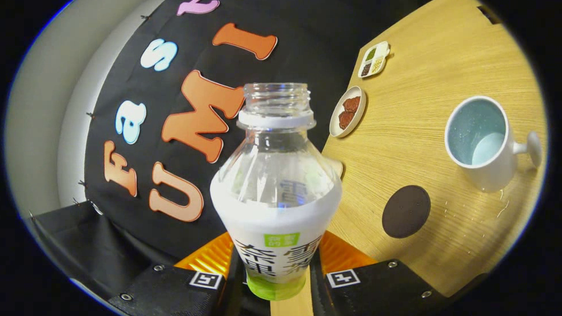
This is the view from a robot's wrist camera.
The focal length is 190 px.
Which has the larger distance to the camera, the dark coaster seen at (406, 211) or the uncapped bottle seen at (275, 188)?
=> The dark coaster.
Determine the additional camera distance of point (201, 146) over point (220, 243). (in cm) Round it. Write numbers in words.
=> Sixty-one centimetres.
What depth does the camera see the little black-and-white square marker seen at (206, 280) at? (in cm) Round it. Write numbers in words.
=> Seven centimetres.
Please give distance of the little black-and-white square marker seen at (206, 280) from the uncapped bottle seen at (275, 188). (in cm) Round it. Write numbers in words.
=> Seven centimetres.
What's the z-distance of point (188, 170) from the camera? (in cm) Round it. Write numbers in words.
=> Seventy-four centimetres.
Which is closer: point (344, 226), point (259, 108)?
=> Point (259, 108).
